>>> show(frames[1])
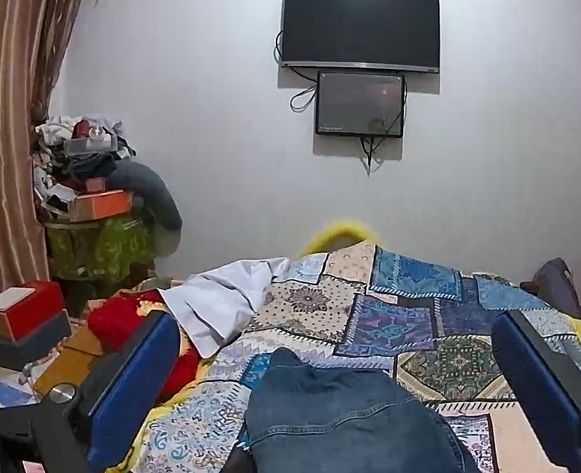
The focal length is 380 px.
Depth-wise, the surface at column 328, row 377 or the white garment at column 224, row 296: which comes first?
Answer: The surface at column 328, row 377.
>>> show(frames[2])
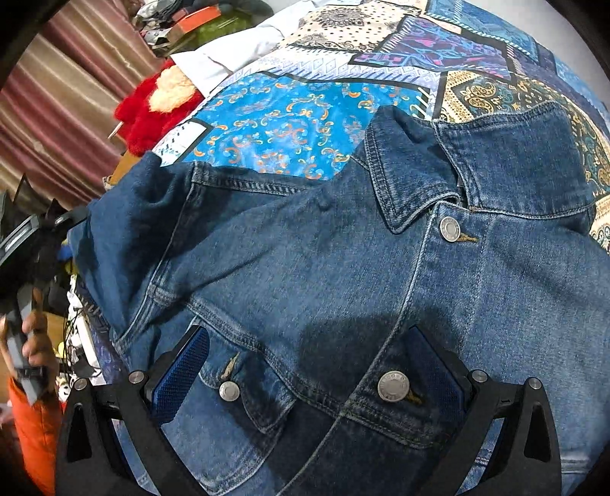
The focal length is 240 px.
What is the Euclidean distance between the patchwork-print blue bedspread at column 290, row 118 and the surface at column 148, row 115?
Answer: Around 32 centimetres.
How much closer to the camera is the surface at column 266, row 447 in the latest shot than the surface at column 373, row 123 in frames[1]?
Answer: 150 centimetres.
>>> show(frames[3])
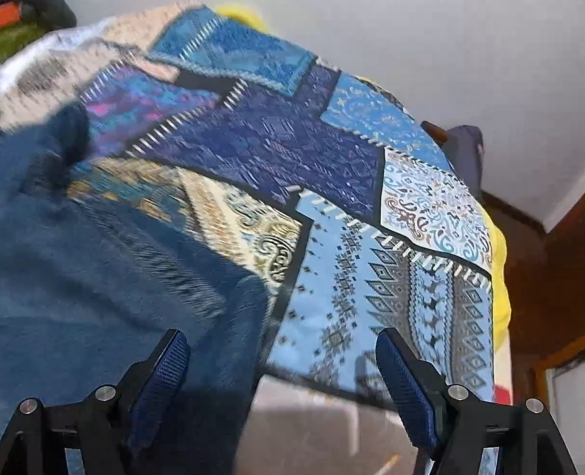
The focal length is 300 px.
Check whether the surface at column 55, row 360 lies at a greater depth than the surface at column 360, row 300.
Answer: No.
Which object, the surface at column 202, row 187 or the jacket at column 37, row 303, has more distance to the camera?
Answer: The surface at column 202, row 187.
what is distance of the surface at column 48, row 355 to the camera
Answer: Around 10 centimetres.
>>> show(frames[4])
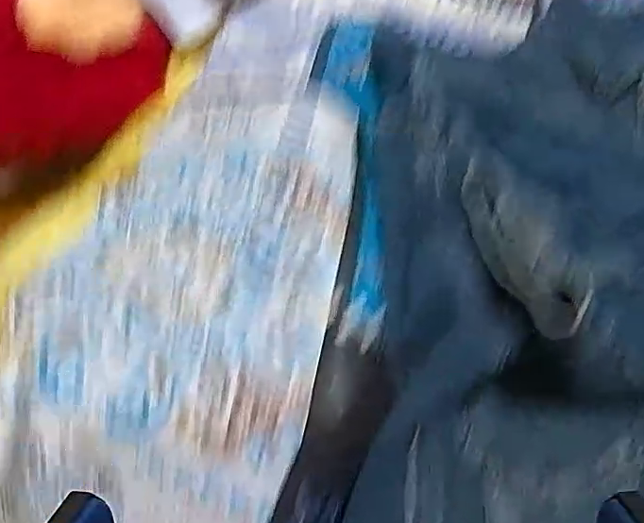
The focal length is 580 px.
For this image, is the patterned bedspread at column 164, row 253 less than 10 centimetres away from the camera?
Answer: No.
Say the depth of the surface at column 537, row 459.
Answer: Around 24 centimetres.
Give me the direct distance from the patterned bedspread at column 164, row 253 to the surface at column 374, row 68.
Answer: Around 19 centimetres.
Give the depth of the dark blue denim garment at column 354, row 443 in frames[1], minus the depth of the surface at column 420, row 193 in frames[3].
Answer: 14 centimetres.
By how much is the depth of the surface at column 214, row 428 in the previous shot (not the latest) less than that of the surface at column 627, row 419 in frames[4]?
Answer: 14 centimetres.
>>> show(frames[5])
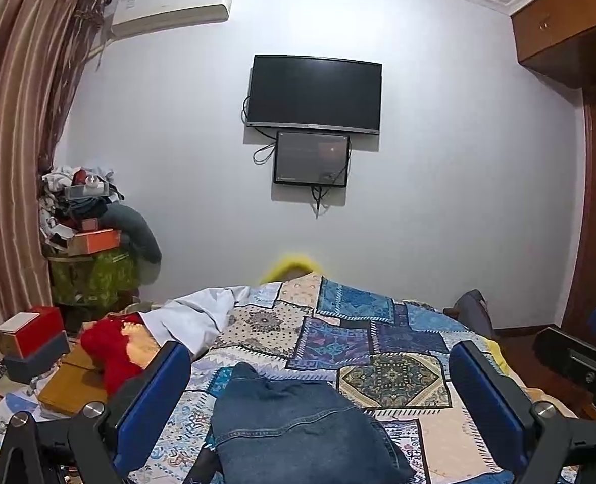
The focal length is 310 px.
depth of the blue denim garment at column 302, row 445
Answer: Around 38 centimetres.
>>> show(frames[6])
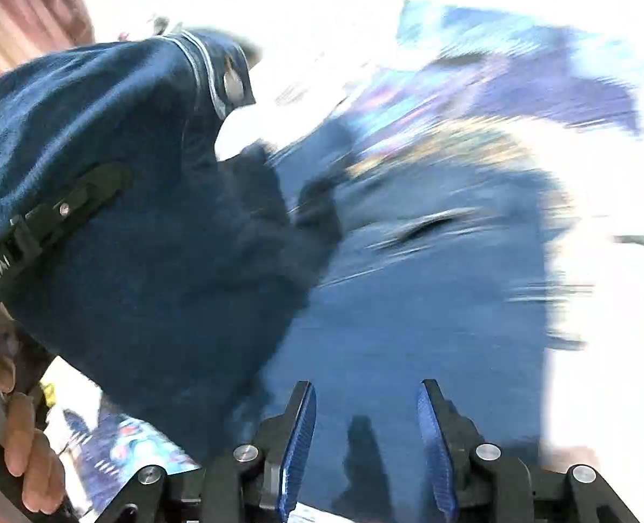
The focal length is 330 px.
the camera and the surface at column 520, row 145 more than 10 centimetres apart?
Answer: Yes.
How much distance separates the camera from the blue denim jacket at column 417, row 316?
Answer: Around 20 centimetres.
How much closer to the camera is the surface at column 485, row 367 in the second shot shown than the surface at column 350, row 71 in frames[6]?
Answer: 40 centimetres.
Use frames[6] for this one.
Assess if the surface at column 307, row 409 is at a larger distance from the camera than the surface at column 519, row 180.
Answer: No.
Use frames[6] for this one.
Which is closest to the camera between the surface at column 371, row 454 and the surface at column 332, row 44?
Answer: The surface at column 371, row 454.
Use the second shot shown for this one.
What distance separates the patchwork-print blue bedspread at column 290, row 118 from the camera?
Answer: Around 23 centimetres.
